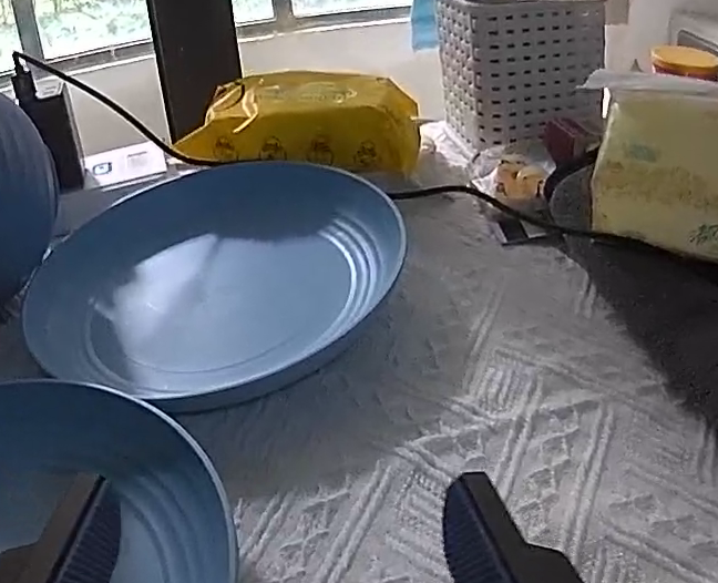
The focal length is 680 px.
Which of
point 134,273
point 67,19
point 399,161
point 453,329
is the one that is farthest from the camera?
point 67,19

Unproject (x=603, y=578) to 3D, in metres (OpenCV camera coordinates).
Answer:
(0.081, 0.091, 0.198)

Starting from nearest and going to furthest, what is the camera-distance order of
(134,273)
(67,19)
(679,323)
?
(679,323) → (134,273) → (67,19)

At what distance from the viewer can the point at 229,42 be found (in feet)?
1.797

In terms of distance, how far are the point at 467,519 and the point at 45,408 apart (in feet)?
0.666

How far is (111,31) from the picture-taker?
70.91 inches

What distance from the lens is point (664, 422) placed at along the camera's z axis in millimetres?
250

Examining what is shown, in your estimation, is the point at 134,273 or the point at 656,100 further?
the point at 134,273

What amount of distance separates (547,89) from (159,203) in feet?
0.841

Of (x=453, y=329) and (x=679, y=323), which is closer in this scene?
(x=679, y=323)

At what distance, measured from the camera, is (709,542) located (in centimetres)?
20.1

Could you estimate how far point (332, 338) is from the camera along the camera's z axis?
0.904 ft

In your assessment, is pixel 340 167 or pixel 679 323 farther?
pixel 340 167

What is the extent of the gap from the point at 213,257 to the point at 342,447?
6.17 inches

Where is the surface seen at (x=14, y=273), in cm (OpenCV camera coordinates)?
(-16.9, -1.0, 30.6)

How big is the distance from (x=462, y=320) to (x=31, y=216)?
0.709 ft

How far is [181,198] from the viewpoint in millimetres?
396

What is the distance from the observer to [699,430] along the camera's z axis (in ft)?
0.799

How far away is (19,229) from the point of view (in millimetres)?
300

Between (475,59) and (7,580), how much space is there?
0.399m

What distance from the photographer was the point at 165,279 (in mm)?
359

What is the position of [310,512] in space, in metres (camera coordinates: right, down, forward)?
(-0.016, 0.078, 0.231)

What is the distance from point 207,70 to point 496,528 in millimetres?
531
